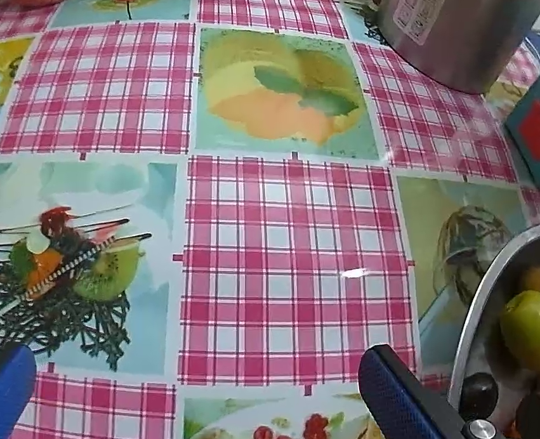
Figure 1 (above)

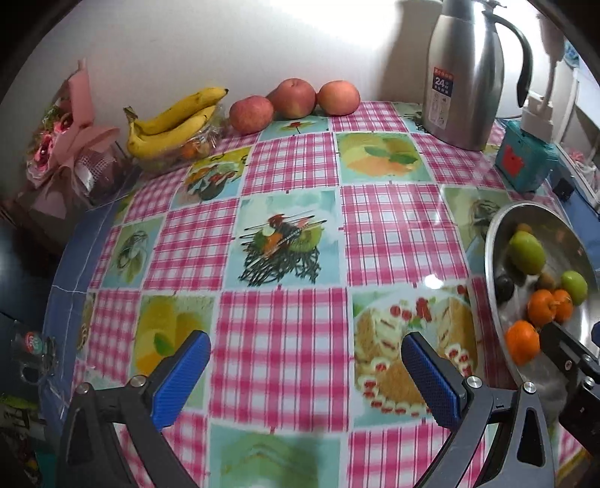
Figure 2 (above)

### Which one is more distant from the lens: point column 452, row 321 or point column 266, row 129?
Point column 266, row 129.

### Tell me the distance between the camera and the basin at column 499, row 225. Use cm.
16.5 cm.

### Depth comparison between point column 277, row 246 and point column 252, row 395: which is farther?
Point column 277, row 246.

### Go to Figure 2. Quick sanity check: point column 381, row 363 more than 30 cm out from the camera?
No.

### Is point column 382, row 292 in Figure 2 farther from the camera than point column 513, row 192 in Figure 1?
No.

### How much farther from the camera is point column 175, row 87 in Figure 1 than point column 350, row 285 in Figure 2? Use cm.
3.3 cm.

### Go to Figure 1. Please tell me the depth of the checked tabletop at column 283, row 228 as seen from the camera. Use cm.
20.7 cm.

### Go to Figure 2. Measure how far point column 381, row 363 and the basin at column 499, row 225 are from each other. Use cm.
17.7 cm.

